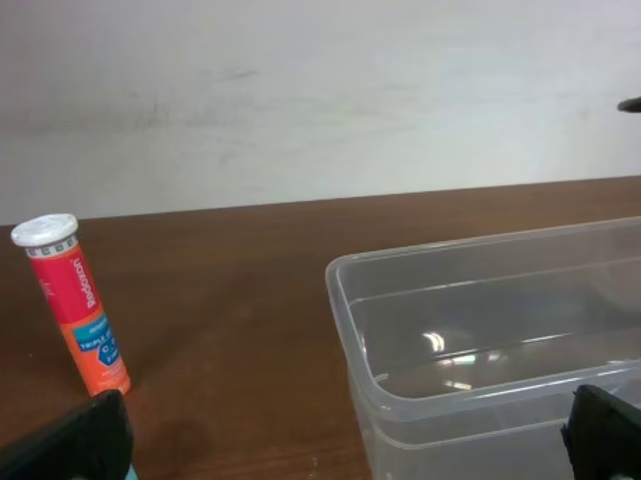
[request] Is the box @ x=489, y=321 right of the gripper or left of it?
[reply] Right
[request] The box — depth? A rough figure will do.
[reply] 35cm
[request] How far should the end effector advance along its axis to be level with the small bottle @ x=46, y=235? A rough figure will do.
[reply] 16cm
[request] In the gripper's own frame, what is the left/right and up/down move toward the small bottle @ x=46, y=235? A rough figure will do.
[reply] Left by 17cm, then down by 3cm
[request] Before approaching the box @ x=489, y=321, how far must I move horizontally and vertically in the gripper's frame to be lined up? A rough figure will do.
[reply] Right by 10cm, then down by 13cm
